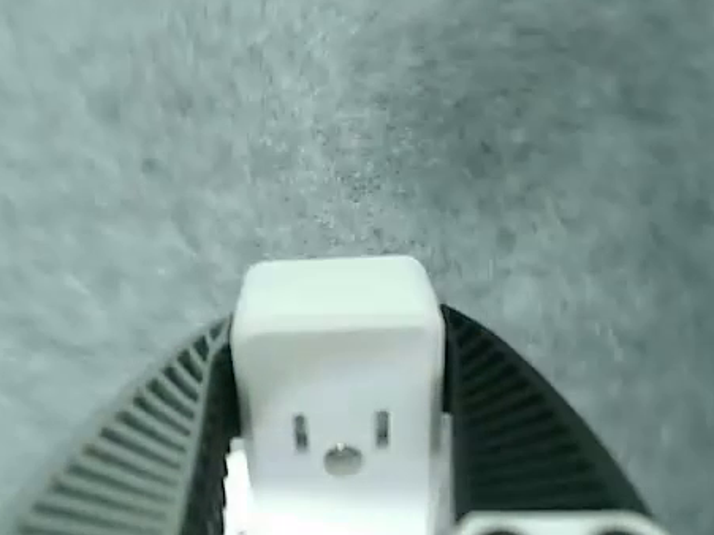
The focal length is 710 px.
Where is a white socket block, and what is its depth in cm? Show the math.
Pixel: (336, 336)
Edges: (243, 421), (439, 413)
Size in pixels = sqrt((439 - 243)^2 + (421 - 413)^2) = 196 px
Physical size ≈ 3.1 cm
Depth = focal length * physical size / size in pixels = 710 * 3.1 / 196 = 11.2 cm
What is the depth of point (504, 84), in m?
0.21
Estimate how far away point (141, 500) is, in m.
0.08
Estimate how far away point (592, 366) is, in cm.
22.1
